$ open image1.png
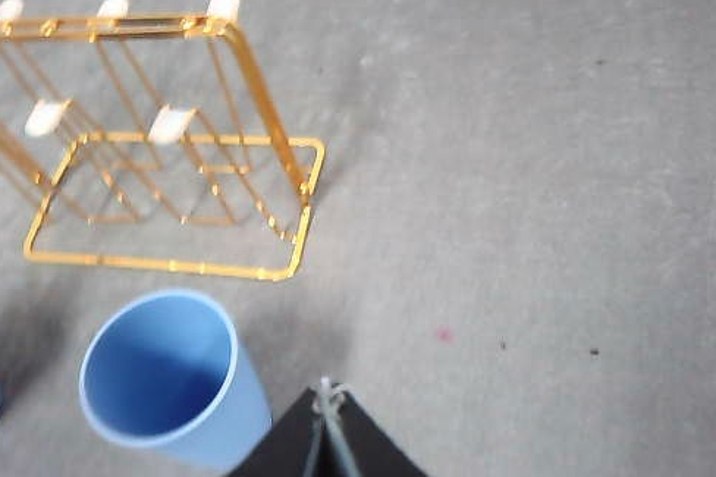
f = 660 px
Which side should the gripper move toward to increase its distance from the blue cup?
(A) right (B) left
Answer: A
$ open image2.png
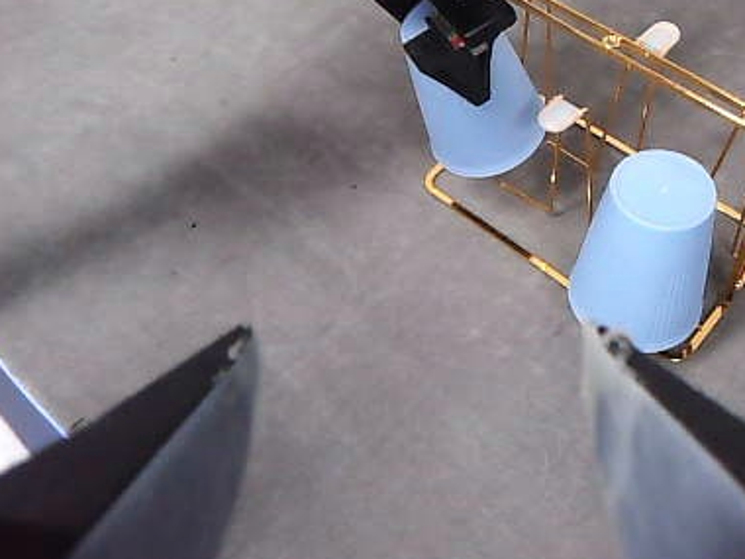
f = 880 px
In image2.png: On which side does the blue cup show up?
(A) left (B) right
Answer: B
